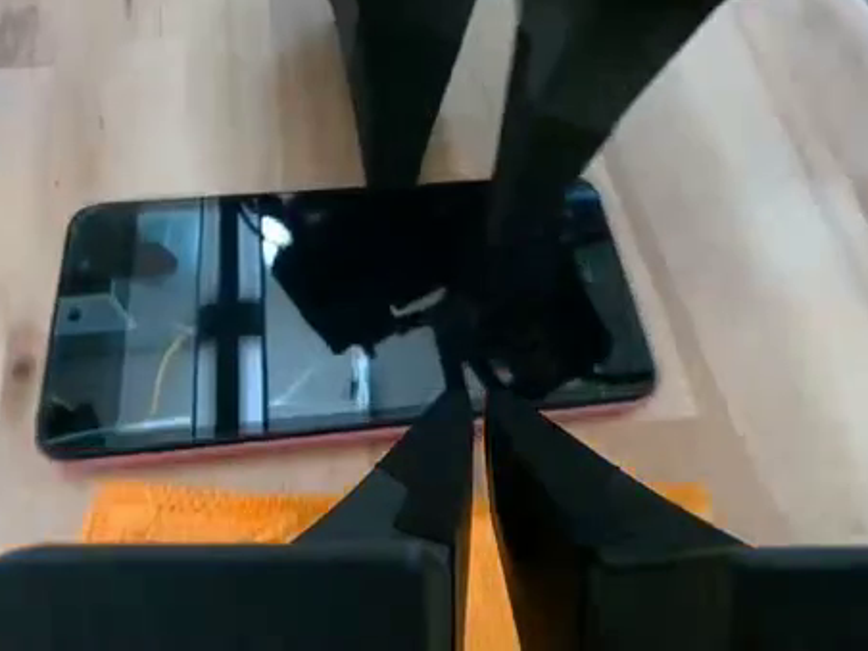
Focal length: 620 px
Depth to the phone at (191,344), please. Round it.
0.16 meters
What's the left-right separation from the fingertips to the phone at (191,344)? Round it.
left 0.07 meters
